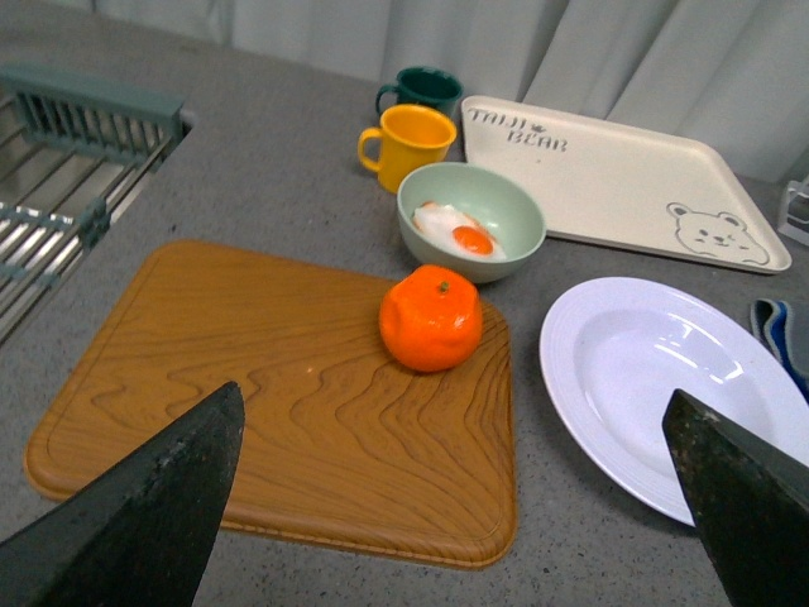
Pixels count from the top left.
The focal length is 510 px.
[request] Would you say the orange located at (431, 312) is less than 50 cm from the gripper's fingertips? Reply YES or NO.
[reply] YES.
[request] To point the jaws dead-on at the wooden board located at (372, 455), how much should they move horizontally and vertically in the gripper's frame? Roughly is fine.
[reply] Left: 3 cm / down: 17 cm.
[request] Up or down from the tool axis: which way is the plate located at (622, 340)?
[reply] Down.
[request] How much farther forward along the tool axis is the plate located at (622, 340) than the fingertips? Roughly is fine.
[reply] Approx. 28 cm.
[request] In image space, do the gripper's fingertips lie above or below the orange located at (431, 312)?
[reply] Below.
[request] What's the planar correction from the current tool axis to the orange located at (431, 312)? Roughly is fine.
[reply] Right: 1 cm / down: 10 cm.
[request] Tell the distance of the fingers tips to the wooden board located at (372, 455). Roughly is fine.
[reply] Approx. 23 cm.
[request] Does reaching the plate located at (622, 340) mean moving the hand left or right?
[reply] Right.
